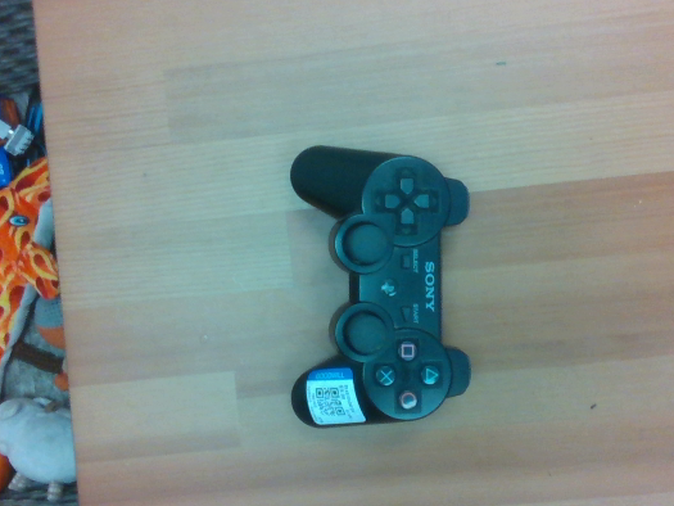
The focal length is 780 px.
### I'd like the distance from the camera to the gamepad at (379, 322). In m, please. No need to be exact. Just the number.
0.35

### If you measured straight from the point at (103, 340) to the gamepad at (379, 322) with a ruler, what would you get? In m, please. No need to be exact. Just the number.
0.16

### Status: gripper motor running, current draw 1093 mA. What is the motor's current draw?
The gripper motor is drawing 1093 mA.

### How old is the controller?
Can't tell from the photo.

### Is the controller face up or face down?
Face up.

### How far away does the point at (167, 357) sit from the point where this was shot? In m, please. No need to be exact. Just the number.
0.41

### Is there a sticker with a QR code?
Yes, there is.

